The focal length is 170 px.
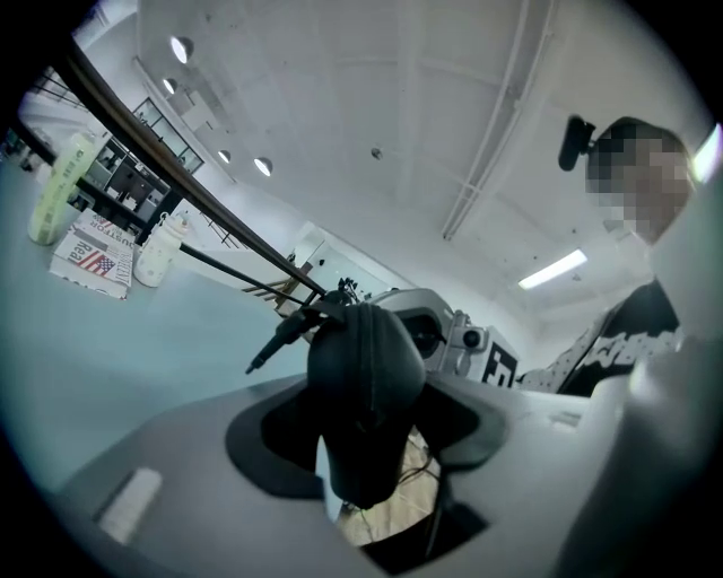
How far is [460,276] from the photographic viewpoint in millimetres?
3263

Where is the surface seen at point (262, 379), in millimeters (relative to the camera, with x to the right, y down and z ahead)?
(-260, 231, 358)

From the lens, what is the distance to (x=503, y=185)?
1.793 meters

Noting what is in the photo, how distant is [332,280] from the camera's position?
553.4 centimetres

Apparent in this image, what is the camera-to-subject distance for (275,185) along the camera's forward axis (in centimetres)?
435.2

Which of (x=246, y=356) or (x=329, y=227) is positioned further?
(x=329, y=227)

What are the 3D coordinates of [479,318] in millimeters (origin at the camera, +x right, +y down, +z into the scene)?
(2278, 626, 3035)

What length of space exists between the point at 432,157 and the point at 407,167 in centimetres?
54.9

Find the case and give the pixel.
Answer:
[366, 384]

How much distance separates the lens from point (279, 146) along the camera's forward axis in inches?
142.92

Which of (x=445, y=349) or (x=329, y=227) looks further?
(x=329, y=227)

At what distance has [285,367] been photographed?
1.600 ft

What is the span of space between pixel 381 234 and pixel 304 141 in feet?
9.855

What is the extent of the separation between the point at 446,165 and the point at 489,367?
3151mm

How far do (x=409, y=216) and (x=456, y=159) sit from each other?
170.4cm

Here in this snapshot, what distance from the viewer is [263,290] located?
120.14 inches

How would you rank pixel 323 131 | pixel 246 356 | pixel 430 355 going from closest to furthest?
pixel 430 355 → pixel 246 356 → pixel 323 131

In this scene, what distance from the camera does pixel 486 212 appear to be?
7.723 feet
